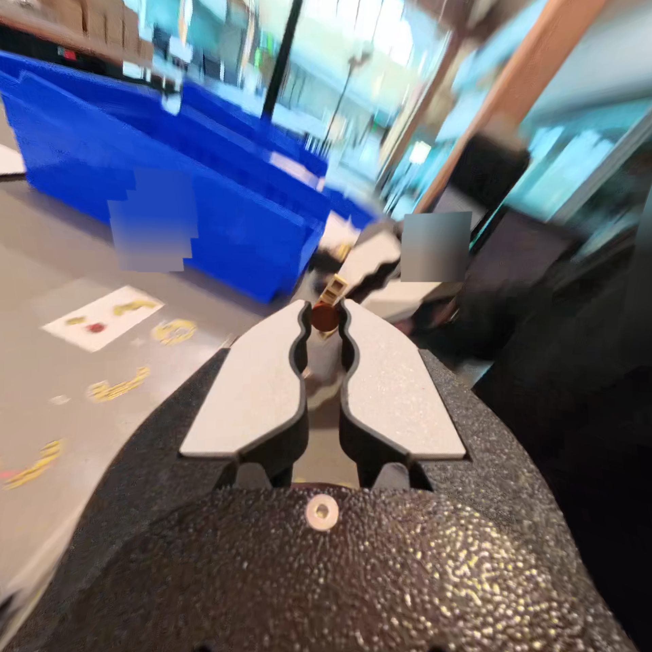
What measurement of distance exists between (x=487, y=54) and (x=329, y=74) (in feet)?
8.149

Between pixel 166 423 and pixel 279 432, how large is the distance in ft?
0.094

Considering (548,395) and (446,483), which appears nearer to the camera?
(446,483)

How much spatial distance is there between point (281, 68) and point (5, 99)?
1.331 meters

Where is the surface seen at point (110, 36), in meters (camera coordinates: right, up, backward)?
(-1.422, 1.916, -1.808)

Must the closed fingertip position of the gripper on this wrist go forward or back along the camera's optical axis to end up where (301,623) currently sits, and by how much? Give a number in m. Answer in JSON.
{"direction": "back", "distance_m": 0.105}

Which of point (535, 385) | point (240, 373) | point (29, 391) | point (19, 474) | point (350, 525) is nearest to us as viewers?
point (350, 525)

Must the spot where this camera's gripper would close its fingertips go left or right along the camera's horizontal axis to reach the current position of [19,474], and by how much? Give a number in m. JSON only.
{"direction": "left", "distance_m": 0.134}

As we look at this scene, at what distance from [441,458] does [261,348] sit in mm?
62

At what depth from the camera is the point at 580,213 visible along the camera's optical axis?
3007 millimetres

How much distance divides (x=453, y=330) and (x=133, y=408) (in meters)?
0.355

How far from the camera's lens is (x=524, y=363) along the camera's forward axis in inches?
11.88

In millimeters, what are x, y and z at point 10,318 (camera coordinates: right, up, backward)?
(-196, 5, -170)

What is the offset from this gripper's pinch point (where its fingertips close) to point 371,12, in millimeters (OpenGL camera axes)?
(738, 5082, -4304)

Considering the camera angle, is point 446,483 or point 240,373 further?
point 240,373

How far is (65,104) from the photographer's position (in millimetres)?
221

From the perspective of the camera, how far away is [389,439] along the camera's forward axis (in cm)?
6.5

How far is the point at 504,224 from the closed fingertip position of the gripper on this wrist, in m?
0.931

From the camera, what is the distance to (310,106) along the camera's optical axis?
4.954 meters

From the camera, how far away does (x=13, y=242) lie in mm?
215

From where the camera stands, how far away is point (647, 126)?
2.101 meters

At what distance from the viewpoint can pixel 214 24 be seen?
443.9 cm

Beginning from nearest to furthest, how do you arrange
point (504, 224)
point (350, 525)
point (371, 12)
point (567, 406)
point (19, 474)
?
point (350, 525)
point (19, 474)
point (567, 406)
point (504, 224)
point (371, 12)

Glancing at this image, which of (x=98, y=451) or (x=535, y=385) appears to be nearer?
(x=98, y=451)

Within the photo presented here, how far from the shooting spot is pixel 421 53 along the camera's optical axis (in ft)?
15.372

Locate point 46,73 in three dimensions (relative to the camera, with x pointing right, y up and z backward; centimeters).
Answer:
(-25.4, 22.9, -24.8)

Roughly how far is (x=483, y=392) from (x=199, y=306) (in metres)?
0.346
